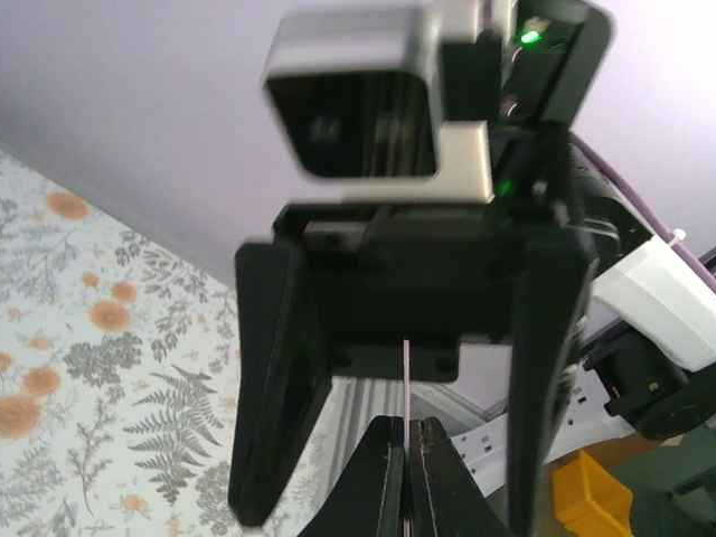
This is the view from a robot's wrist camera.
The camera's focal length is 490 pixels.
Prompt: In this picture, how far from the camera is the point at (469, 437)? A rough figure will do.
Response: Approximately 50 cm

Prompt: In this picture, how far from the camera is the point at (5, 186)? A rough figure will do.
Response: Approximately 61 cm

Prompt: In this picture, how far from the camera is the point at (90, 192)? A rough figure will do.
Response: Approximately 68 cm

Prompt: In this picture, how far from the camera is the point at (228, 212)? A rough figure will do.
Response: Approximately 72 cm

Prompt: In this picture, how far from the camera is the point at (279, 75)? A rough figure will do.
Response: Approximately 12 cm

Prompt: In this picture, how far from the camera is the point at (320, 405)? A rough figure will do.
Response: Approximately 17 cm

